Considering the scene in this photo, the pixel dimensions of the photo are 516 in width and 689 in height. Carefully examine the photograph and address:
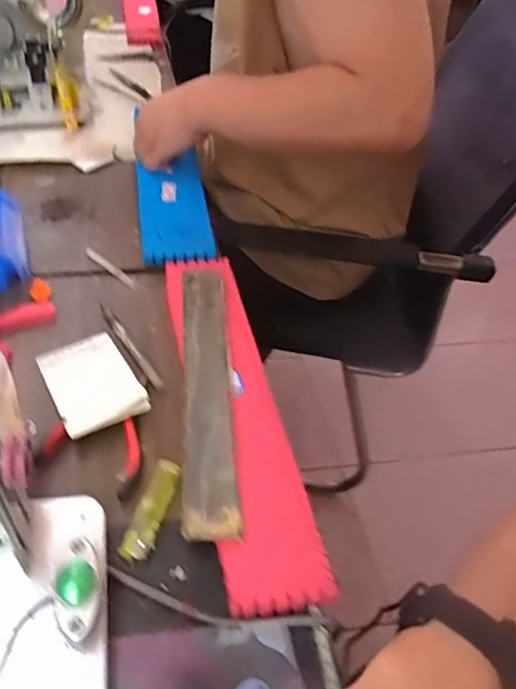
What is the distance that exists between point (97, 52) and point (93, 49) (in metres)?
0.011

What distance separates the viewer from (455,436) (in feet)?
5.510

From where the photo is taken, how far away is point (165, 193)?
67.7 centimetres

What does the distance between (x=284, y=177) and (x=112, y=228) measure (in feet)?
0.849

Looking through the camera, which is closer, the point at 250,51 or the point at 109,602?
the point at 109,602

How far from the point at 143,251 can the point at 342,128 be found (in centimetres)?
24.6

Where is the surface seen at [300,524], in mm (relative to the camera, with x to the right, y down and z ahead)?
(28, 132, 428)

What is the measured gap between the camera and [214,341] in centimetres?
52.8

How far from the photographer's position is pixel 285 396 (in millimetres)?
1471

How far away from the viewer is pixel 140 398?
0.465 m

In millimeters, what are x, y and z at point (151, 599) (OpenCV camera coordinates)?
(-75, 171, 382)

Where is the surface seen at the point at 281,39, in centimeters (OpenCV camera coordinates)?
(2.5, -36.0, 63.6)

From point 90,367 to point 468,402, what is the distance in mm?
1393

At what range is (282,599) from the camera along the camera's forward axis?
0.391 m

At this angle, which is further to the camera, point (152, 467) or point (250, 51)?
point (250, 51)

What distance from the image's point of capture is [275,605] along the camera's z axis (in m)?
0.389

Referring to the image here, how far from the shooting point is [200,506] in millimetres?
418

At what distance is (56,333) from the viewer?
52.1 centimetres

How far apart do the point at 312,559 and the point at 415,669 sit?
0.376ft

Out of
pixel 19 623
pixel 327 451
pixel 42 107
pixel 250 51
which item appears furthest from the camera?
pixel 327 451

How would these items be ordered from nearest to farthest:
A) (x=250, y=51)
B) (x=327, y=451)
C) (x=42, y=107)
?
(x=250, y=51) → (x=42, y=107) → (x=327, y=451)

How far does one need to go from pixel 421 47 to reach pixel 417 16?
0.029 m

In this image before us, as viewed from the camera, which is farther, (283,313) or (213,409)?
(283,313)
